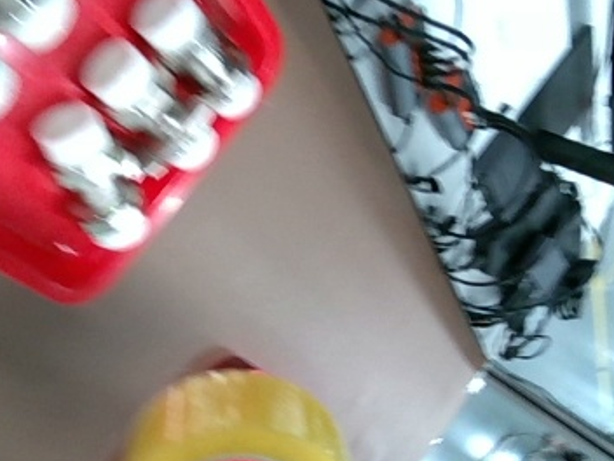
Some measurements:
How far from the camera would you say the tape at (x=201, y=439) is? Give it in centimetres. ~29.5 centimetres
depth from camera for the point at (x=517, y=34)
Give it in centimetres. ~82.5 centimetres
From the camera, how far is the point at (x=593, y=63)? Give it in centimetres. ~102.3 centimetres
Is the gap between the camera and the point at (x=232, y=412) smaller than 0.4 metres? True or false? true
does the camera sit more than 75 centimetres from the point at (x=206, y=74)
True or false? false
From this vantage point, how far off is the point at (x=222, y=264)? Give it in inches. ~24.9 inches
